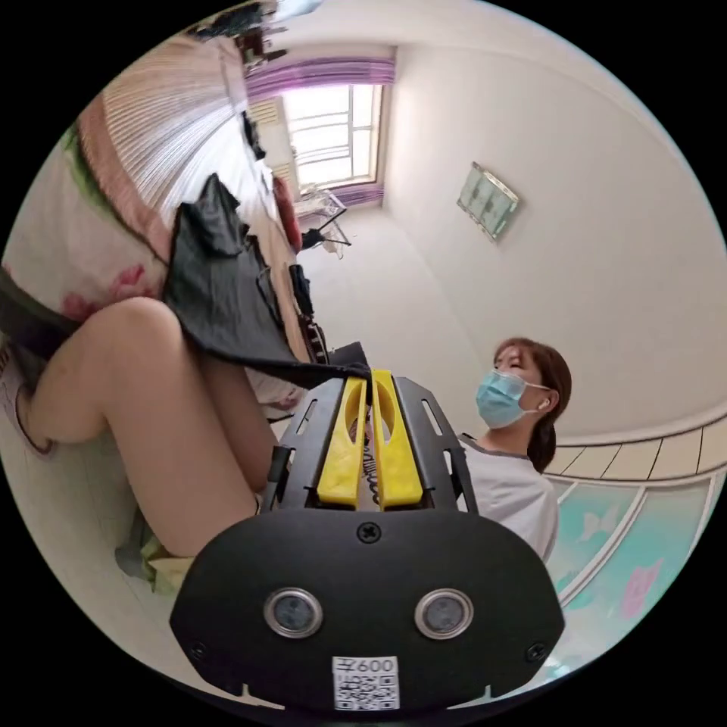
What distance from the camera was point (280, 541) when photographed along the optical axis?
42 mm

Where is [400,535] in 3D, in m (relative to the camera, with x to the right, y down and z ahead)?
(0.009, 0.043, 0.045)

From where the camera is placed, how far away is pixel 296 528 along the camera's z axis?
4.6 cm

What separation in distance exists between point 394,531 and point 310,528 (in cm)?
2.2

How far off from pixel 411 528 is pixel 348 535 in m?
0.017

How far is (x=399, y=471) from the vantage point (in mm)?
70

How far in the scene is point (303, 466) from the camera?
0.070 metres

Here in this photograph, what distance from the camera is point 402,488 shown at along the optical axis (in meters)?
0.065

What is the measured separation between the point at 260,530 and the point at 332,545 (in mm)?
20

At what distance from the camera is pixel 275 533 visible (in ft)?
0.143

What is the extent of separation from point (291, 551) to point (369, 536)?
0.022 m

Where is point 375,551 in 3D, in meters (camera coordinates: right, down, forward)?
(0.002, 0.045, 0.042)

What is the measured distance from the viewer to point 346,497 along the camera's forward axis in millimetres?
62

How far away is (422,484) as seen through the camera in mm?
66

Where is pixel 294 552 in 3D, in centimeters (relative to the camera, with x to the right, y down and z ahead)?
(-1.9, 4.6, 4.0)

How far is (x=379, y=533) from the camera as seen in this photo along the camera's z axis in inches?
1.84
